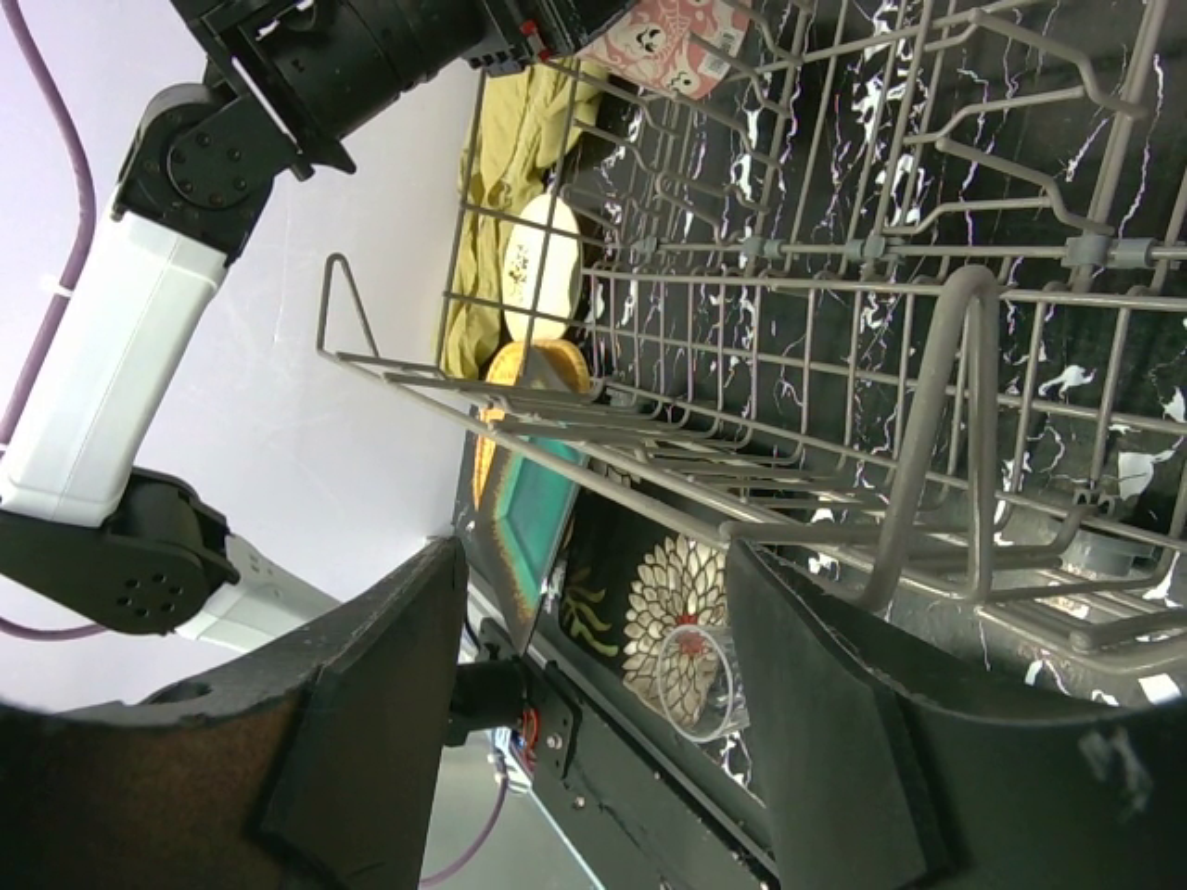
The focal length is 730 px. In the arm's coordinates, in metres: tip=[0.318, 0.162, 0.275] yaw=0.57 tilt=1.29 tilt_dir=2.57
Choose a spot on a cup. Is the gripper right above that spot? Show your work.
Cup: at (698, 681)
Spot straight below the gripper: (1123, 564)
Error right in the image ~ -0.259 m
Error up in the image ~ -0.068 m
Image right, in the arm's axes = (cos(yaw), sin(yaw)) = (cos(0.57), sin(0.57)) = (0.842, 0.540)
Image up, in the arm's axes = (-sin(yaw), cos(yaw)) = (-0.540, 0.842)
Move = error right * image right + error up * image up = -0.259 * (0.842, 0.540) + (-0.068) * (-0.540, 0.842) = (-0.181, -0.197) m
Goal = tip + move = (0.318, 0.162) + (-0.181, -0.197) = (0.137, -0.035) m
Length of the move = sqrt((-0.181)**2 + (-0.197)**2) = 0.268 m
Lined up (within 0.02 m)? 0.268 >= 0.02, so no
